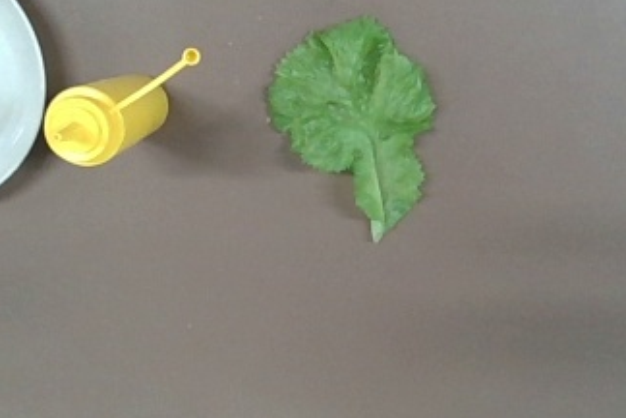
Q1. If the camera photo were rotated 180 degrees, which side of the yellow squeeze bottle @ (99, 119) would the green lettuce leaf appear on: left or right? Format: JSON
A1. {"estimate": "left"}

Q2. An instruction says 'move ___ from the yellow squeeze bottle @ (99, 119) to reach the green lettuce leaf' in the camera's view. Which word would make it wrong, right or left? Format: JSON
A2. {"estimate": "left"}

